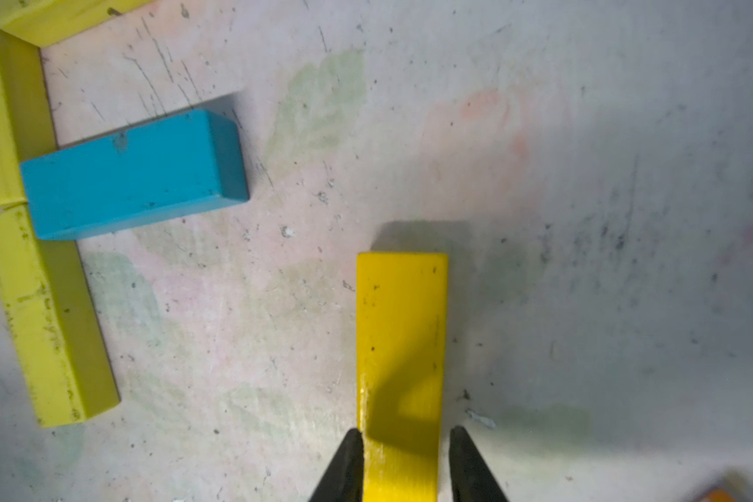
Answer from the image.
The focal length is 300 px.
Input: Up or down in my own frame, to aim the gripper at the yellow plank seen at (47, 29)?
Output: up
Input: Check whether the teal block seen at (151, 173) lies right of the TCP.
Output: no
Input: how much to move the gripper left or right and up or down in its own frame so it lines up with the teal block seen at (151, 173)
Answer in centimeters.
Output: 9.4 cm left, then 6.9 cm up
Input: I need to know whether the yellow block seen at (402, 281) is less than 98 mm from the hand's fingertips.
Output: yes
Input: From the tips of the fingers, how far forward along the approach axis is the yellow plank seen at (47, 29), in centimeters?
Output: about 8.5 cm
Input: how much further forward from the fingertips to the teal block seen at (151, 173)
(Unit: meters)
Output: about 0.051 m
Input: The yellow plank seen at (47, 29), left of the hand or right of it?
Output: left
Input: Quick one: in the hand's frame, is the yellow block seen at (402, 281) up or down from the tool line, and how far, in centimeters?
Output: 4.3 cm up
